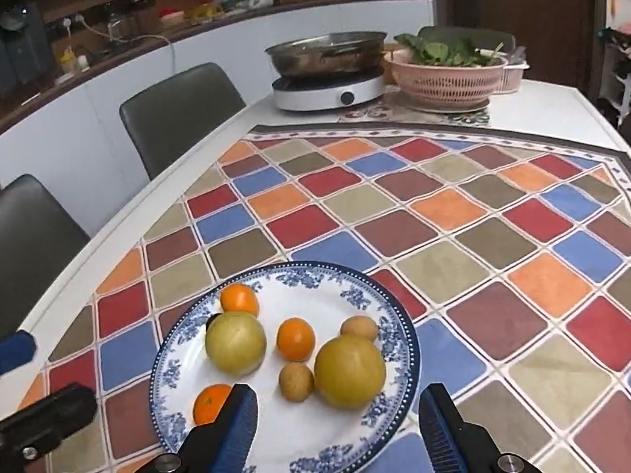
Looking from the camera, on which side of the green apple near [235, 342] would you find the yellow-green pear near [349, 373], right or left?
Right.
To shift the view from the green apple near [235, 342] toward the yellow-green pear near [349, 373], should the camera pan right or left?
Right.
